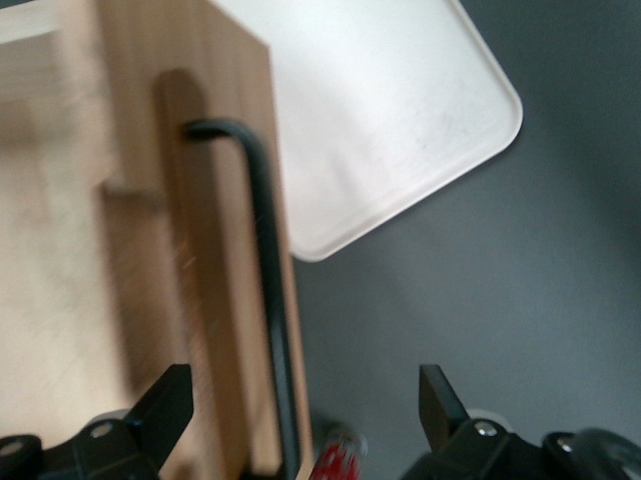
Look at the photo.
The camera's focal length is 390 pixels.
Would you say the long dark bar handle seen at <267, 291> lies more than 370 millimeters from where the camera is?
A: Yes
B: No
B
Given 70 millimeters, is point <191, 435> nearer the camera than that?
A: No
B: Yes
A
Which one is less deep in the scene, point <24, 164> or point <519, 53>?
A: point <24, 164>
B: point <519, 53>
A
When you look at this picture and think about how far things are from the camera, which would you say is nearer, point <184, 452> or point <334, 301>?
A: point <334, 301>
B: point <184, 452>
B
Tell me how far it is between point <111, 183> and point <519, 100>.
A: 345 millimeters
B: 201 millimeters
A
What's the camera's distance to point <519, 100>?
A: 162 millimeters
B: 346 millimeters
B
